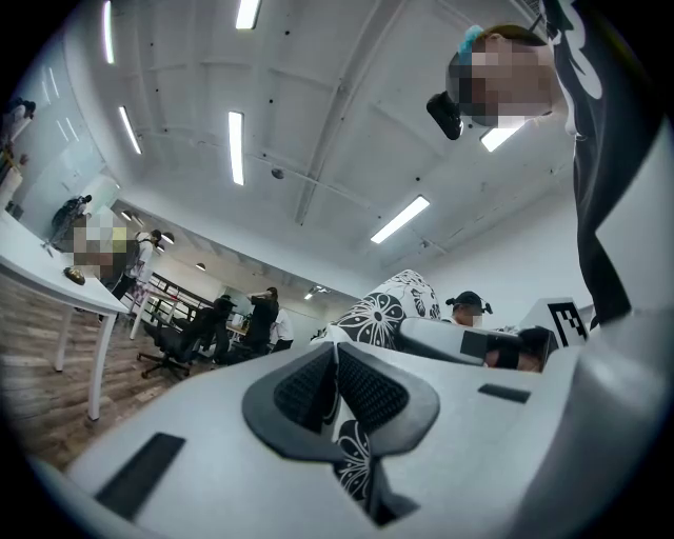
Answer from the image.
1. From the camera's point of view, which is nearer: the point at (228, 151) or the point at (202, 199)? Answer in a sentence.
When the point at (228, 151) and the point at (202, 199) are compared by distance to the camera, the closer is the point at (228, 151).
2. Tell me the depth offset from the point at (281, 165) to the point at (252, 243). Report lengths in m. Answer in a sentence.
The camera's distance to the point at (252, 243) is greater than its distance to the point at (281, 165) by 0.57 m.
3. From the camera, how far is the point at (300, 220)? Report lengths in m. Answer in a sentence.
The estimated depth of the point at (300, 220) from the camera is 3.57 m.
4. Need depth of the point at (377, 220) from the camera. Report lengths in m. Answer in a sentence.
From the viewpoint of this photo, the point at (377, 220) is 3.08 m away.
